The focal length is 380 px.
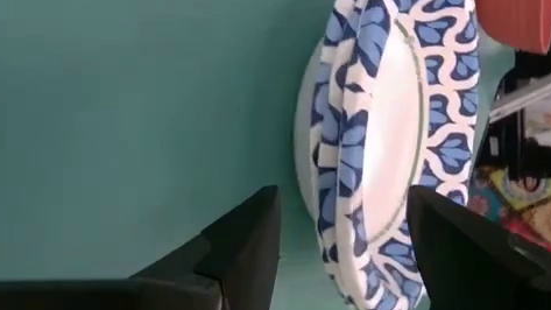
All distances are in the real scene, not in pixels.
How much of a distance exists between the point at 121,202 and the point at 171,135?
2.6 centimetres

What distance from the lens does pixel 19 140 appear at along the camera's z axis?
0.10 meters

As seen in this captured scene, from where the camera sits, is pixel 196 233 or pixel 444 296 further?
pixel 196 233

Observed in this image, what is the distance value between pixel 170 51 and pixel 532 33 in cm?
36.6

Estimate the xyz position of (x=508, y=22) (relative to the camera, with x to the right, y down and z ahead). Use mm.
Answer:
(233, -132, 351)

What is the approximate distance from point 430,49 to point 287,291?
0.566 feet

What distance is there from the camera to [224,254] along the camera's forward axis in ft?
0.23

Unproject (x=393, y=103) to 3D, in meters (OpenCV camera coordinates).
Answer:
(0.076, -0.033, 0.235)

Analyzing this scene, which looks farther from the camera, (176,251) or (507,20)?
(507,20)

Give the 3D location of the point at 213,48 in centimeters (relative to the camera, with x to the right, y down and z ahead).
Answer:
(-2.2, -3.9, 13.7)

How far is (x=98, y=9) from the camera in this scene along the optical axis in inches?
4.10

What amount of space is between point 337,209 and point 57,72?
0.09 m

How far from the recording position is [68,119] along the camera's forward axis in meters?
0.10

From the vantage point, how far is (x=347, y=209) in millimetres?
120

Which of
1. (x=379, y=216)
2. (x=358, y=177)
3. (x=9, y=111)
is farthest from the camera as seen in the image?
(x=379, y=216)

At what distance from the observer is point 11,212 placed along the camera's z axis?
9.7 centimetres

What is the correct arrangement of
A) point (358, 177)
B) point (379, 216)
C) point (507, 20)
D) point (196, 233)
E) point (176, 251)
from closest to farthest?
point (176, 251) → point (358, 177) → point (196, 233) → point (379, 216) → point (507, 20)

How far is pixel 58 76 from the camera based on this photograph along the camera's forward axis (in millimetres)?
100

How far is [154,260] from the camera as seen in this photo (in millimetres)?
133

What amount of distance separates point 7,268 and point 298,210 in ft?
0.41

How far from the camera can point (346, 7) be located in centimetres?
13.4

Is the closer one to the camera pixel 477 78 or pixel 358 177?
pixel 358 177

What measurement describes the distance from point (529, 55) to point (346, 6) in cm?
62.1
